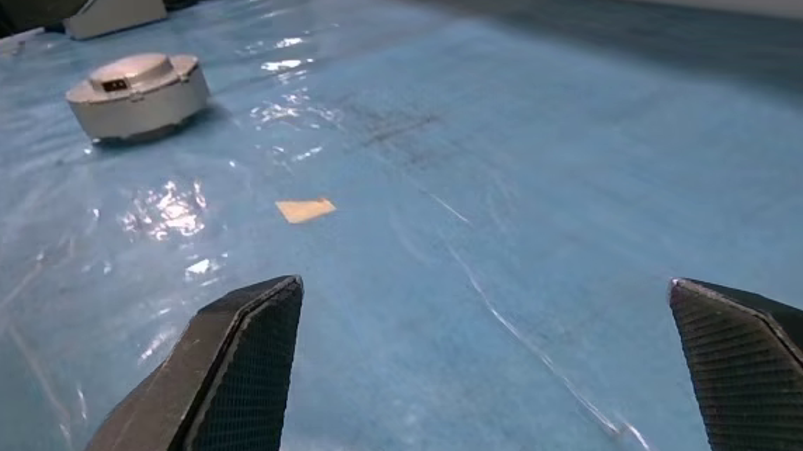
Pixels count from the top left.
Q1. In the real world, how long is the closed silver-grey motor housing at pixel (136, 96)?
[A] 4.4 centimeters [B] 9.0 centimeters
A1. B

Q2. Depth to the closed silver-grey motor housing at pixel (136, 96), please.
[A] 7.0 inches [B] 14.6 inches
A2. B

